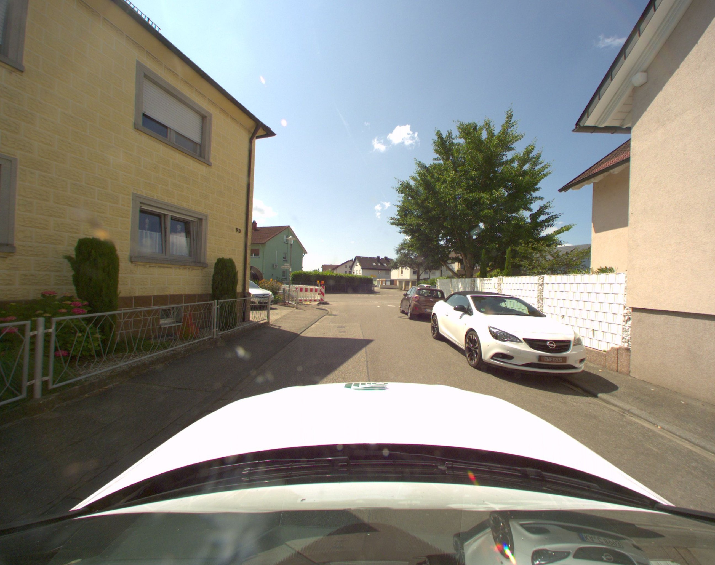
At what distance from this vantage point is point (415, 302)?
1165cm

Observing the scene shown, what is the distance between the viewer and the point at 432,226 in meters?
14.2

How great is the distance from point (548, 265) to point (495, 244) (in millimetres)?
3767

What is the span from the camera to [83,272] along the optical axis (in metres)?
4.60

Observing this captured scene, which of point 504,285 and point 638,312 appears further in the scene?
point 504,285

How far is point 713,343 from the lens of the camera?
374cm

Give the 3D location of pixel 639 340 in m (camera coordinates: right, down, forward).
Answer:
(4.91, 1.04, 4.75)

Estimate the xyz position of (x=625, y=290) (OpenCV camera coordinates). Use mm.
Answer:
(4888, 172, 4970)

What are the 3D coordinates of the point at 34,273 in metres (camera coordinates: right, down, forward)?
(-5.52, -0.12, 4.50)

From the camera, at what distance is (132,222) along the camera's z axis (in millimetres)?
5834

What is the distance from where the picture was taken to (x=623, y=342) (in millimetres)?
5215

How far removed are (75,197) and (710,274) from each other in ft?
34.1

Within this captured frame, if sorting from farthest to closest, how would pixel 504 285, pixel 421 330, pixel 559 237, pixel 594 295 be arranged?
pixel 559 237
pixel 504 285
pixel 421 330
pixel 594 295

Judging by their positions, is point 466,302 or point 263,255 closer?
point 466,302

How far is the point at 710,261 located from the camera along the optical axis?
3.79 metres

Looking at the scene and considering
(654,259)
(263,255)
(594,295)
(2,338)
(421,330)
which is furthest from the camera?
(263,255)

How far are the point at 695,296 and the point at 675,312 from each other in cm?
40

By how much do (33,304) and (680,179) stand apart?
10159 millimetres

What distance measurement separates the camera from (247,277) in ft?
30.3

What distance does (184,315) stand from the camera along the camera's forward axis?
6332 millimetres

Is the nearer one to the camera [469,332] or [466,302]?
[469,332]

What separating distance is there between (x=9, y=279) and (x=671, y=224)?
10580 mm

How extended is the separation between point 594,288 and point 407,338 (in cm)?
443
